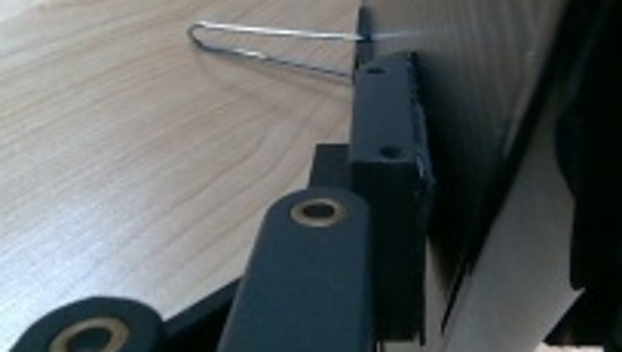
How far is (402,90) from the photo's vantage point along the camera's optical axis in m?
0.099

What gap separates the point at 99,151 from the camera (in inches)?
9.65

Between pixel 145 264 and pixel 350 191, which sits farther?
pixel 145 264

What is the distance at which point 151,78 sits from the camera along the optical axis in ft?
0.868

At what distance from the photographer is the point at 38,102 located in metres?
0.249

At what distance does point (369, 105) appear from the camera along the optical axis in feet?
0.314

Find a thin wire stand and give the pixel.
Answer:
(271,50)

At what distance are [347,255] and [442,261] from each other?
0.90 inches

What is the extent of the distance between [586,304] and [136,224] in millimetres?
181

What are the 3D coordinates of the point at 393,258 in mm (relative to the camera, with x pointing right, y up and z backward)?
(11, -10, -86)

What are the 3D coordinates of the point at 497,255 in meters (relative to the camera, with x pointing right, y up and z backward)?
(0.020, -0.008, -0.070)

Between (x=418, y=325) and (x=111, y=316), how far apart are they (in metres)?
0.041

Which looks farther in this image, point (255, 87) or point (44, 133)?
point (255, 87)

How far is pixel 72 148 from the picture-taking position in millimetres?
243

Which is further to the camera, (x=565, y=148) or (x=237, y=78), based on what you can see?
(x=237, y=78)

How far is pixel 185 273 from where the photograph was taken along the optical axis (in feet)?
0.758

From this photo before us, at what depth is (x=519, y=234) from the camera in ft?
0.213

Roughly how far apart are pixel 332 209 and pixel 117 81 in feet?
0.658
